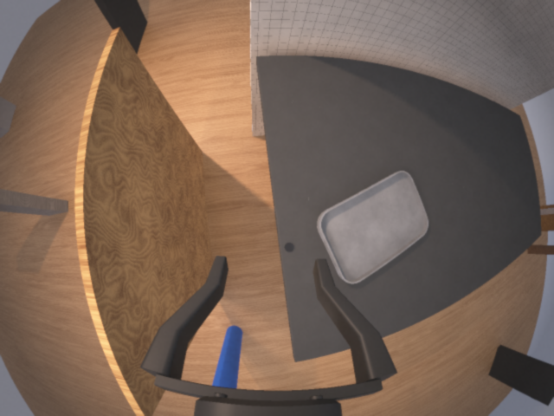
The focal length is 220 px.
> Fingertips to the coin at [289, 247], what's the distance (cm)?
28.8 cm
> How far laterally do the gripper fingers have to travel to be aligned with the tray at [373, 226] (cm)?
Right by 21.3 cm
> Advance the TCP 20 cm along its approach direction: would it remain short of the tray at [373, 226]? Reply YES or NO.
YES
> how far ahead along the gripper direction is the point at [395, 255]
Answer in cm.
20.5 cm
> how far r the fingers from the point at [133, 243]
Answer in cm.
35.6 cm
> State whether the point at [395, 255] appears left or right of the gripper.
Right
> How far ahead of the fingertips, along the gripper's axis, is the point at [282, 240] (cm)?
22.4 cm
> For the next grasp on the point at [282, 240], shift left or shift right?
Right
